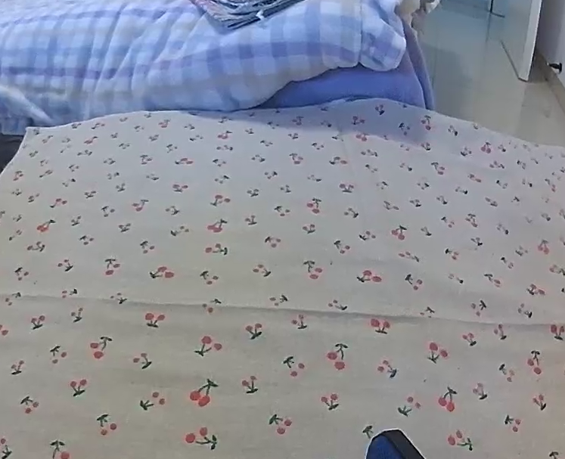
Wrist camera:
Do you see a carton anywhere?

No

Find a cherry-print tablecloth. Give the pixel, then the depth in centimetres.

(322, 300), 31.7 cm

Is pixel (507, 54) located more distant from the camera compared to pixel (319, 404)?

Yes

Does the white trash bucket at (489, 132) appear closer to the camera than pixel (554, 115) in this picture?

I can't find the white trash bucket in this picture.

